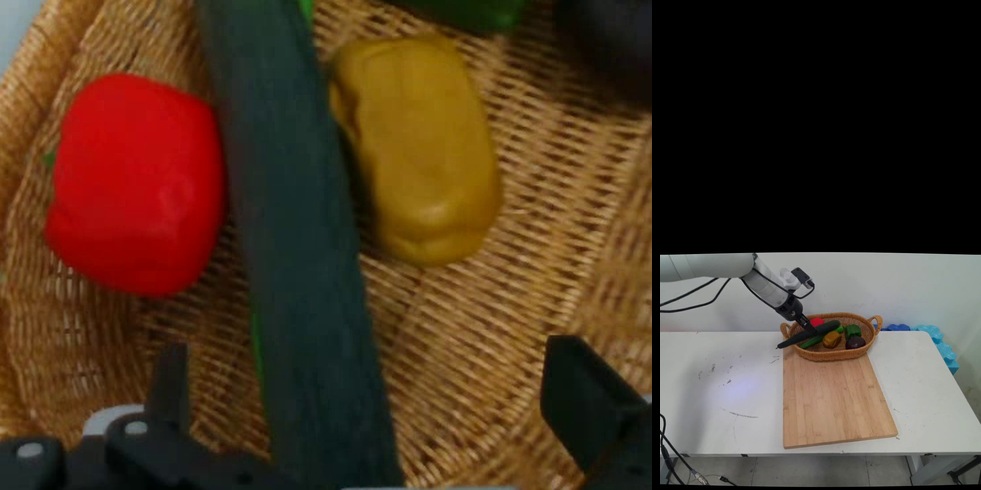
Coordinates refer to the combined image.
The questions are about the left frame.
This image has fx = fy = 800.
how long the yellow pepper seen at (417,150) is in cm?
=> 8.8 centimetres.
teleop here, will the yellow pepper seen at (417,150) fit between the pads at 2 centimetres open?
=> No.
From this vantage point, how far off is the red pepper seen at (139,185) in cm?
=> 27.5 centimetres.
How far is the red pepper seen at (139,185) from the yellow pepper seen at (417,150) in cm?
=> 9.7 centimetres.
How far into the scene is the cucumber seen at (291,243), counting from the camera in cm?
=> 24.4 centimetres.
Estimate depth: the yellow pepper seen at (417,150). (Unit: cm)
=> 28.1 centimetres.
